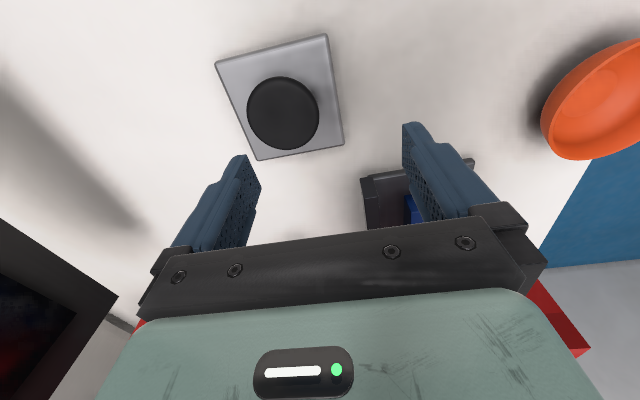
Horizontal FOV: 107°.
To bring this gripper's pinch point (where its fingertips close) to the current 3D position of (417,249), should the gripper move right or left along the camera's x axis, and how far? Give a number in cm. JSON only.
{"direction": "right", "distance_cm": 2.1}

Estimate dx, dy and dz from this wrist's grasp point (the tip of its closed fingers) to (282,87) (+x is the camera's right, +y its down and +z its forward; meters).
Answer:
(-0.036, -0.073, 0.057)

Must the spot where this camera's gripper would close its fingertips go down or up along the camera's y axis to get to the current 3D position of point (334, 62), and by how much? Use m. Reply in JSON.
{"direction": "up", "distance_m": 0.106}

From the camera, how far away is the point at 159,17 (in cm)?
20.6

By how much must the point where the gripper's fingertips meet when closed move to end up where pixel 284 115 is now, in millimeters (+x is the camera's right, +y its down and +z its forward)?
(-37, -54, 73)

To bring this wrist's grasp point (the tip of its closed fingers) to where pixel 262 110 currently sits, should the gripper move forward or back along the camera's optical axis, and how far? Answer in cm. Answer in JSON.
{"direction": "forward", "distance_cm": 7.0}

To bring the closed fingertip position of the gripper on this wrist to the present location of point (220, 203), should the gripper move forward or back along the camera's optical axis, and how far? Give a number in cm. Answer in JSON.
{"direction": "back", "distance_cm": 3.9}

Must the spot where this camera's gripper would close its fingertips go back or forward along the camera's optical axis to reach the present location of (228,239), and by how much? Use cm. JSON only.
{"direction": "back", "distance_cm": 3.9}

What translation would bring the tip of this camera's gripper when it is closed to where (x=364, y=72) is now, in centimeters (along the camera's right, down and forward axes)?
(4.0, -9.9, 8.1)

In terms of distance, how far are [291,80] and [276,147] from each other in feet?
0.218

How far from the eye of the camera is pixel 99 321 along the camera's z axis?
274 mm

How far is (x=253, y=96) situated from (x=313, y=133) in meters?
0.064

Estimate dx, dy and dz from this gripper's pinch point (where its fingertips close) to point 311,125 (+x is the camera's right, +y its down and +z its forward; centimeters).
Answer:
(-1.1, -4.6, 7.9)

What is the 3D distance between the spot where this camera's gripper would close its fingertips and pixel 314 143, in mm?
126

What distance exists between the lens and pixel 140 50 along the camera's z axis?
0.222 meters

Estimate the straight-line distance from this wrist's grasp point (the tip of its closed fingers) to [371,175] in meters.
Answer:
0.165

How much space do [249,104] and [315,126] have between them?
64mm

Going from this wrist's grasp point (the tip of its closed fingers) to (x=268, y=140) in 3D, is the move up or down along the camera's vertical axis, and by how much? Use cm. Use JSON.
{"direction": "up", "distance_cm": 3.4}

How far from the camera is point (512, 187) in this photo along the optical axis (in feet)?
1.055

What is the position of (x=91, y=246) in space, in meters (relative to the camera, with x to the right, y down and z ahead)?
(-0.395, 0.080, 0.410)
